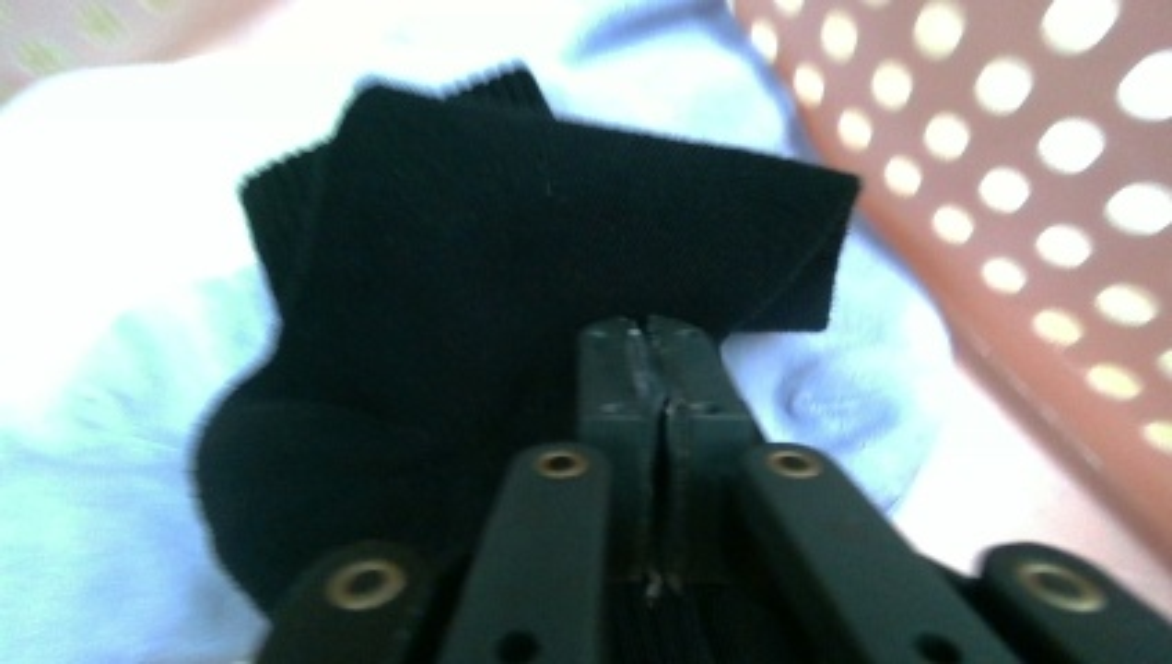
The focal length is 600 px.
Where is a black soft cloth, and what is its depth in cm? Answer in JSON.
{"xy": [482, 225], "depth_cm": 9.8}
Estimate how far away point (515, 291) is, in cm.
10.4
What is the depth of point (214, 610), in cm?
10.6
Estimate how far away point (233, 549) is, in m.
0.09
